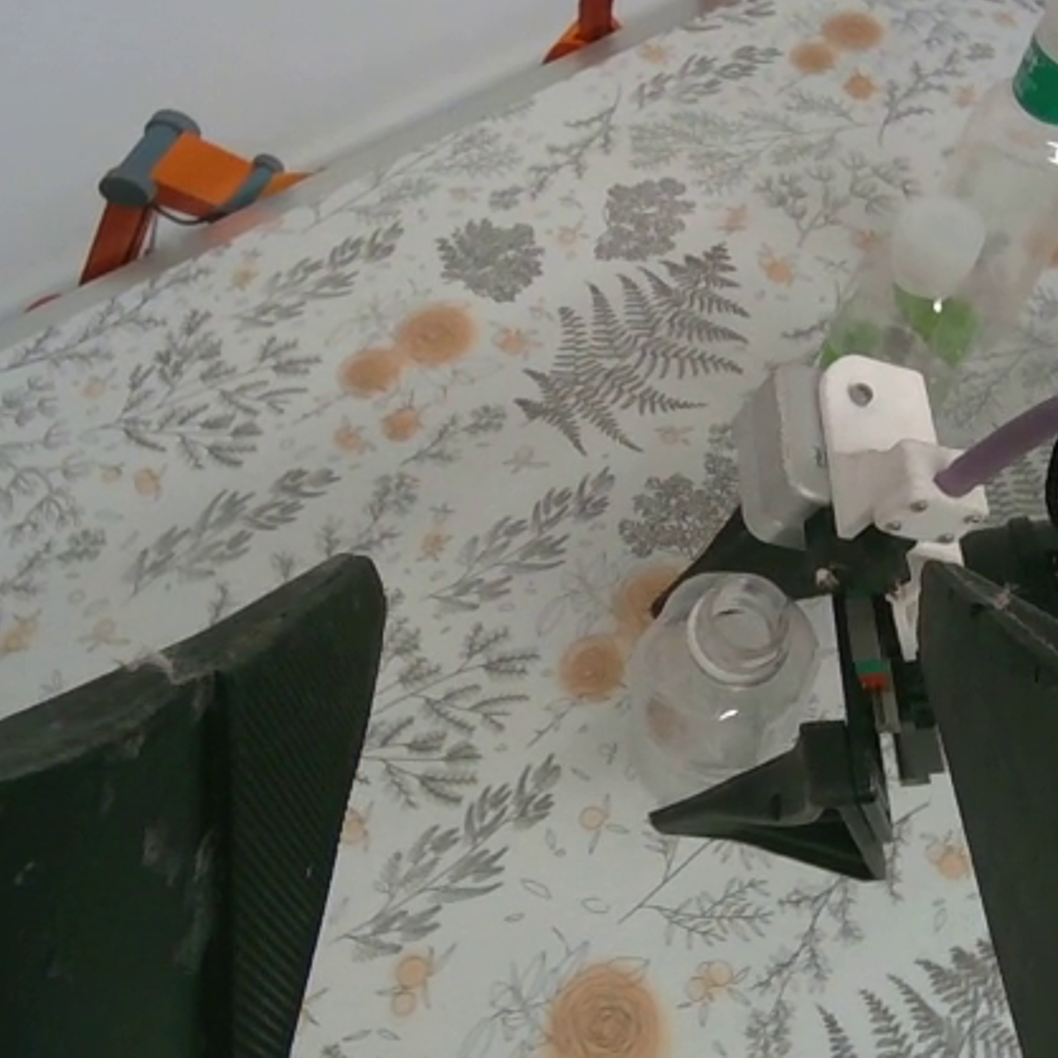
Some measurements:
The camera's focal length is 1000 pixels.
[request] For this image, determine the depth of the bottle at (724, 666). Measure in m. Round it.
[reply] 0.30 m
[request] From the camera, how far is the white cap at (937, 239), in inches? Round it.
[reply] 15 in
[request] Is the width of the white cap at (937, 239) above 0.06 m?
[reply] No
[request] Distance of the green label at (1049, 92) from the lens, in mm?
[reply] 408 mm
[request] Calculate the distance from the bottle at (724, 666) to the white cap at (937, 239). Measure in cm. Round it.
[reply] 18 cm
